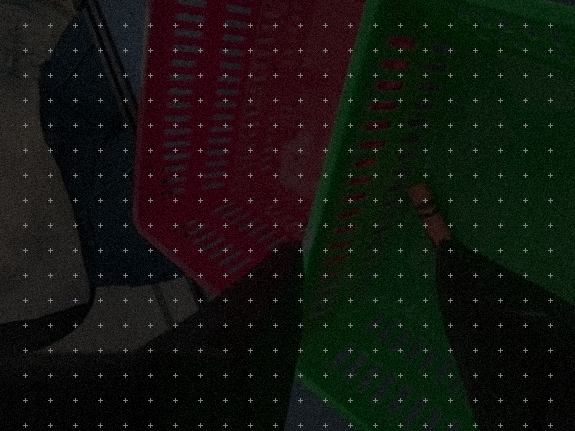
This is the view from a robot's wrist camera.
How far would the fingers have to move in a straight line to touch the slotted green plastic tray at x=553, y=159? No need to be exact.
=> Something like 0.09 m.
